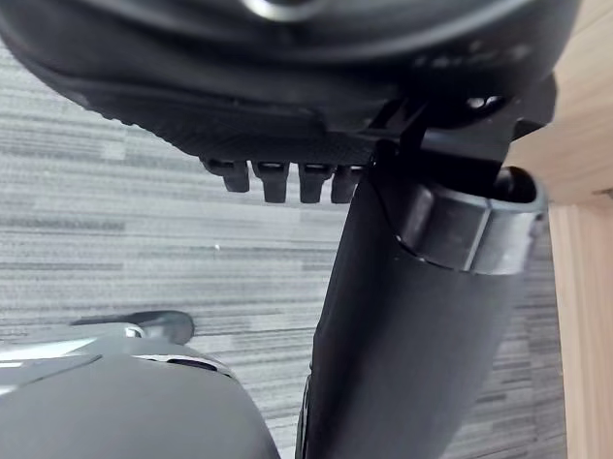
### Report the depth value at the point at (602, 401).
Approximately 72.5 centimetres.

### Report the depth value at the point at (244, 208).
Approximately 59.5 centimetres.

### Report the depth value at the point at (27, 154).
Approximately 51.7 centimetres.

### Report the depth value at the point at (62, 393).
Approximately 9.0 centimetres.

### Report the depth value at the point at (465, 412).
Approximately 5.1 centimetres.

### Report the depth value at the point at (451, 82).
Approximately 4.1 centimetres.

